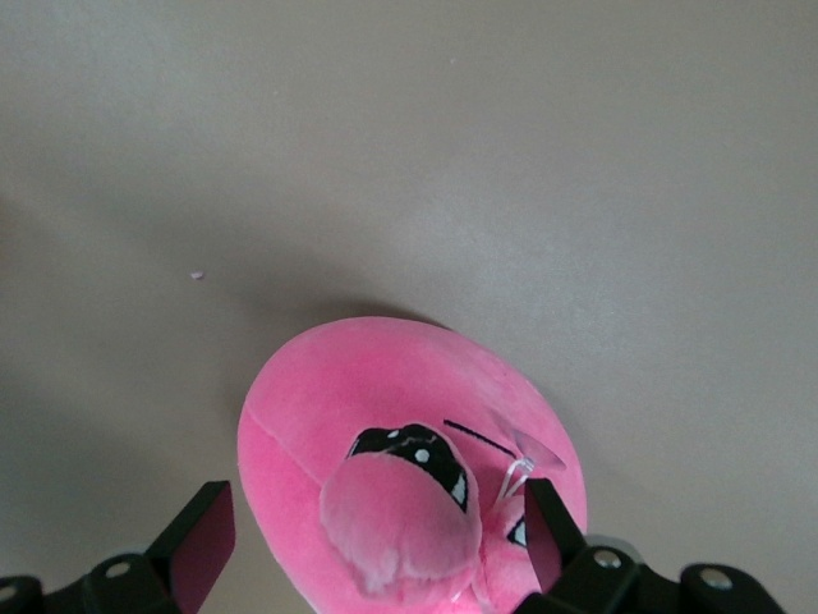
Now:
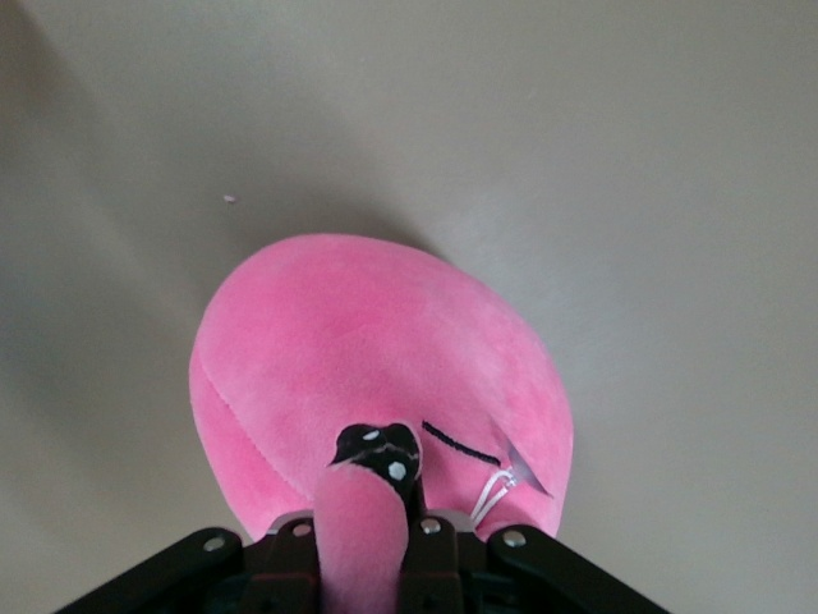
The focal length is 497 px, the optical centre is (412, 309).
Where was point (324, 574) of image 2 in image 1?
on the gripper
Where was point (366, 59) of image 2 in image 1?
[278, 87]
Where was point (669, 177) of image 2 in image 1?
[619, 81]
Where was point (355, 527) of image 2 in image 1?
moved
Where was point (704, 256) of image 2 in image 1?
[688, 144]
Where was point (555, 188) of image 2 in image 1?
[511, 137]
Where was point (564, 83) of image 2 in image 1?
[479, 32]
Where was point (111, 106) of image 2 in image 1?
[54, 230]
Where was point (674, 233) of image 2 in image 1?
[648, 133]
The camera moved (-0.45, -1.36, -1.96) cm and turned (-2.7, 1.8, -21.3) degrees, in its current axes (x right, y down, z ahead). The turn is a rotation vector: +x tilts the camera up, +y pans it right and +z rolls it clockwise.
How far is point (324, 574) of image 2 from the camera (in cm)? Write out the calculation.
Match in image 1: it moves with the camera, so can't triangulate
Depth by eye ~ 9.9 cm
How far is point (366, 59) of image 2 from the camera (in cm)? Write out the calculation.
Match in image 1: (278, 87)
Lens distortion: small
Without the rotation = (278, 87) rotated by (2.7, -1.8, 21.3) degrees = (355, 19)
Shift in y = 19 - 59 = -40 px
Pixels from centre = 19 - 309 = -290 px
Depth = (focal length * move down - pixels from centre * move ahead) / shift = (497 * (-1.36) - (-290) * (-1.96)) / (-40) = (-675.92 - 568.4) / (-40) = -1244.32 / (-40) = 31.1 cm
